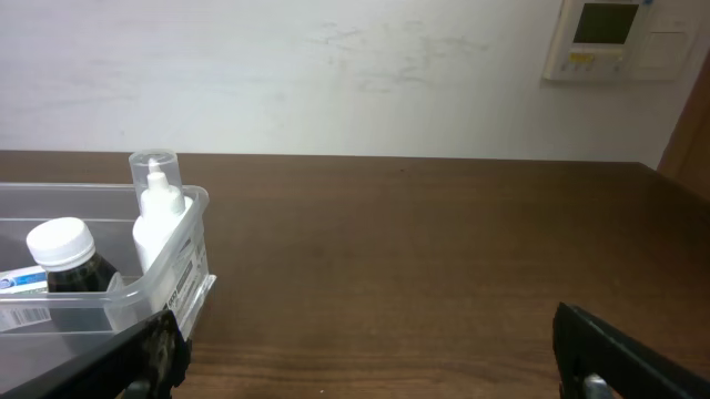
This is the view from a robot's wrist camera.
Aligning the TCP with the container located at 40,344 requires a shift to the left.
